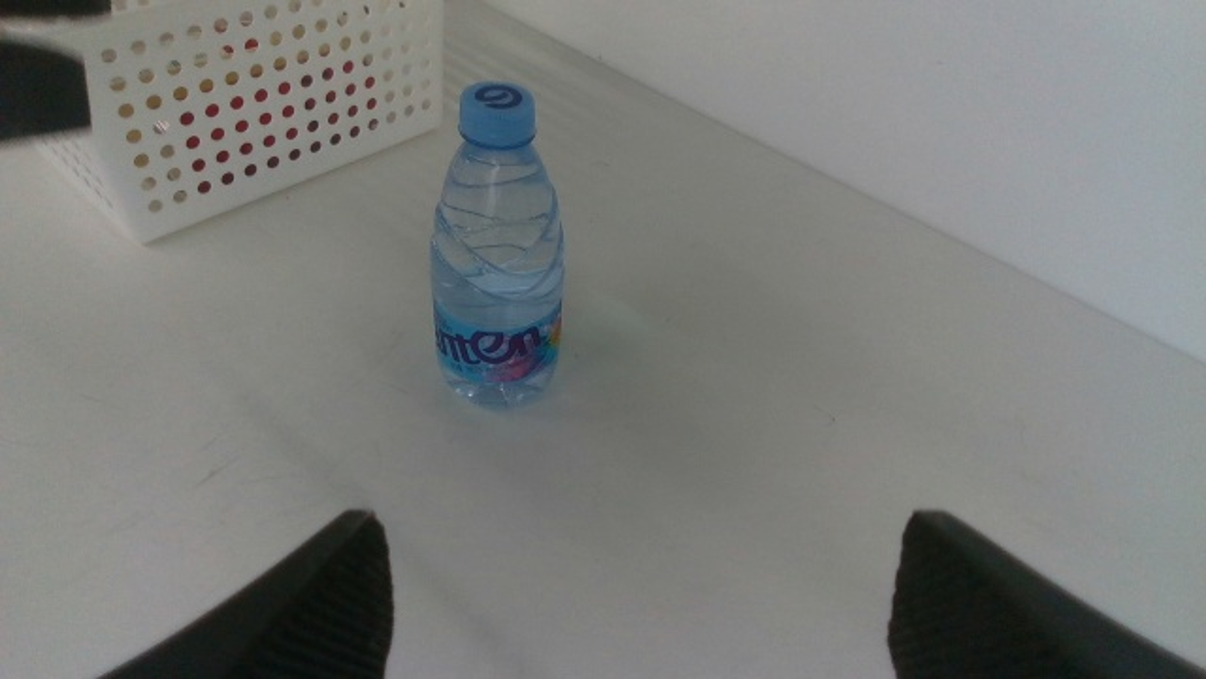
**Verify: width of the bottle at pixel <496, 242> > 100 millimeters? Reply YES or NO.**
NO

